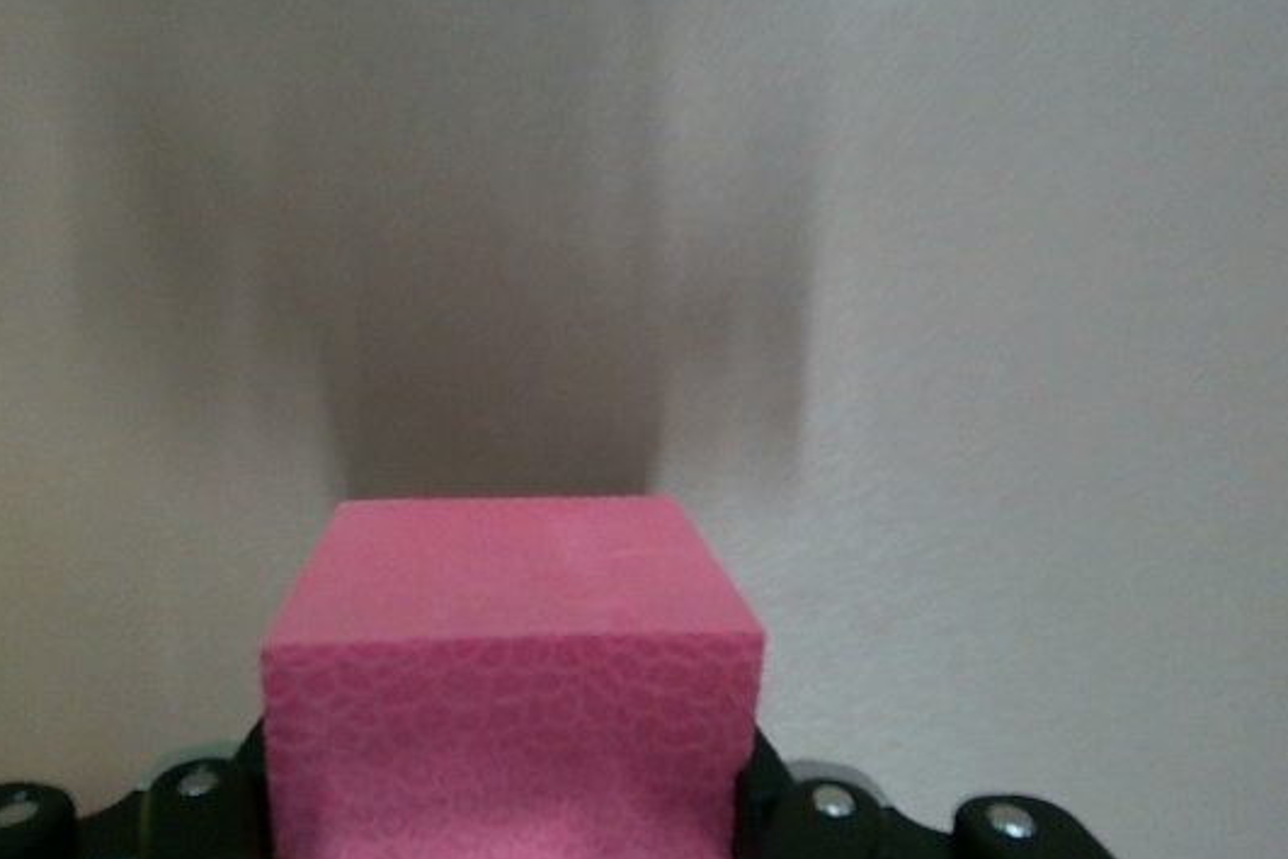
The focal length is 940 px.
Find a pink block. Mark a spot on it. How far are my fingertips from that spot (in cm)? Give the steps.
Where the fingertips would meet: at (516, 729), depth ≈ 16.4 cm
Pink block: at (510, 680), depth ≈ 10.8 cm
Forward = object depth - fingertip depth = 10.8 - 16.4 = -5.6 cm
Right of the fingertips ≈ 0.3 cm
Down from the fingertips ≈ -2.7 cm
Distance = √(forward² + right² + down²) = √((-5.6)² + 0.3² + (-2.7)²) = 6.2 cm
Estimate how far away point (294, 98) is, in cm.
18.7
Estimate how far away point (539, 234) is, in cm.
18.8
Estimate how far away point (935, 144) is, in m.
0.181
